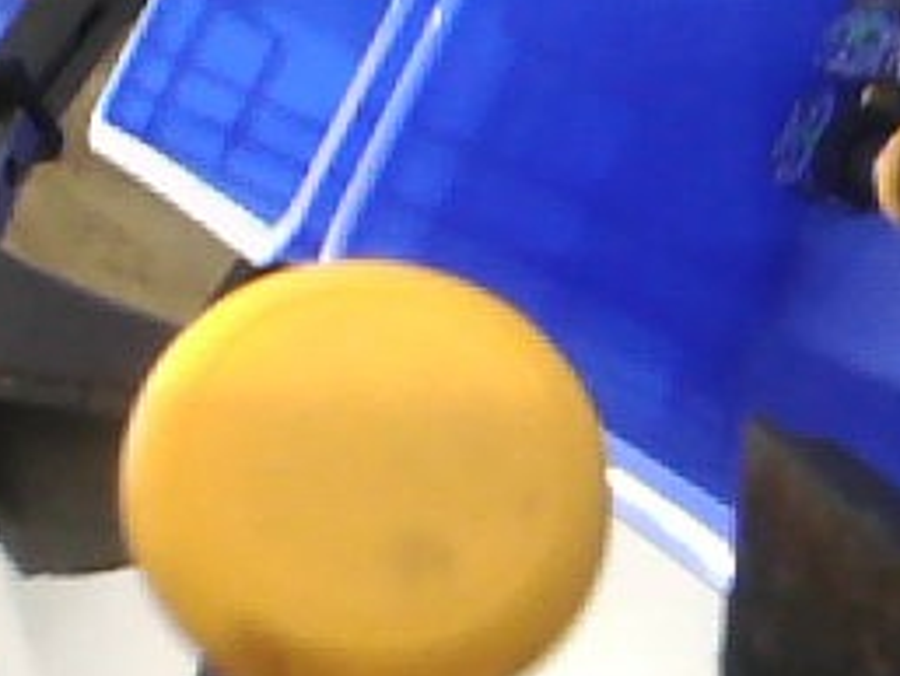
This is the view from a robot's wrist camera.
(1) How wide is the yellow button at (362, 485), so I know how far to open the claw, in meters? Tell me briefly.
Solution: Edge to edge, the yellow button at (362, 485) spans 0.036 meters.
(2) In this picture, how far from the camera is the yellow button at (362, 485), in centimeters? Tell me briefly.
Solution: The camera sees the yellow button at (362, 485) at a depth of 13.1 centimeters.
